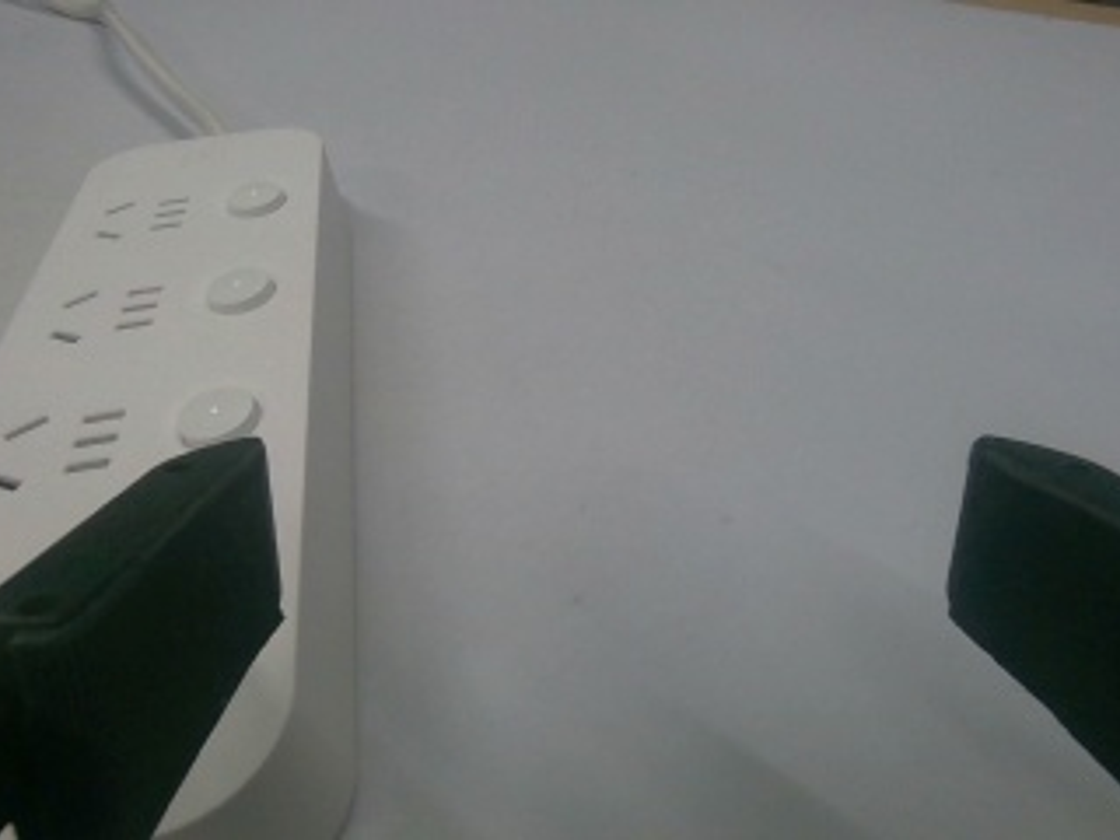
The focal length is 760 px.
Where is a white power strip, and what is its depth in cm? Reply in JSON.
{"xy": [173, 348], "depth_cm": 15.8}
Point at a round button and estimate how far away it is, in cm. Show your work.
Location: (218, 414)
Endpoints: (181, 425), (255, 406)
Size in pixels = sqrt((255 - 181)^2 + (425 - 406)^2) = 76 px
Physical size: about 1.4 cm
Depth = focal length * physical size / size in pixels = 760 * 1.4 / 76 = 14.0 cm
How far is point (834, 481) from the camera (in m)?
0.16
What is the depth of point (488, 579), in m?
0.15
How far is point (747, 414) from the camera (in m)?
0.18
